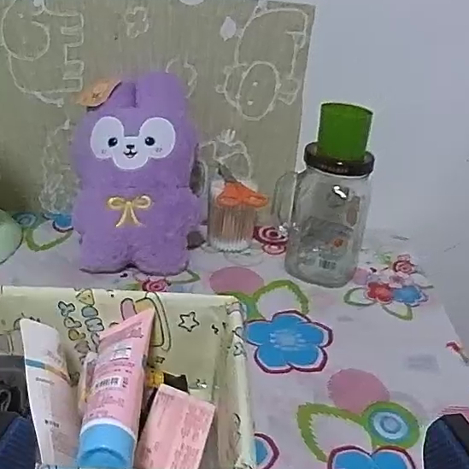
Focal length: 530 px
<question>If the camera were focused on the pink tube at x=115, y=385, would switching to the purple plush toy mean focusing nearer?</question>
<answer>no</answer>
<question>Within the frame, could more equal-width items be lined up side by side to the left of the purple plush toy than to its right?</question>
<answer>no</answer>
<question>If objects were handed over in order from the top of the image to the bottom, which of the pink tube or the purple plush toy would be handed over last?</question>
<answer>the pink tube</answer>
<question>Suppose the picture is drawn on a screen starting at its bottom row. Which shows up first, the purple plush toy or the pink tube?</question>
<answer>the pink tube</answer>
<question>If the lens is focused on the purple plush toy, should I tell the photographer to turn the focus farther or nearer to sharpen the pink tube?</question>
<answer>nearer</answer>
